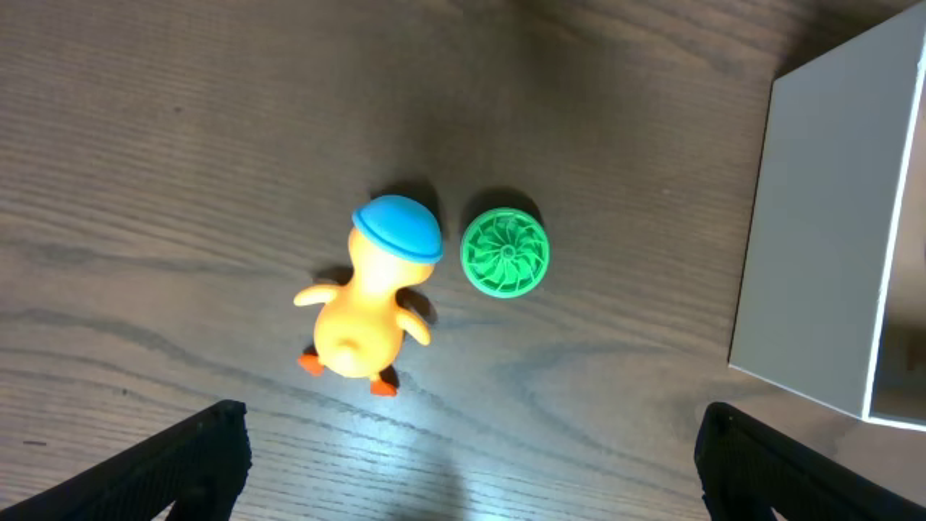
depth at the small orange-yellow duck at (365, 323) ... 25.3 centimeters.
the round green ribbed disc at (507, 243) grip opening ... 5.0 centimeters.
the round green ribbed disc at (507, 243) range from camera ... 26.8 centimeters.
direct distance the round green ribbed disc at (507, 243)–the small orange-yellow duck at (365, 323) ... 9.0 centimeters.
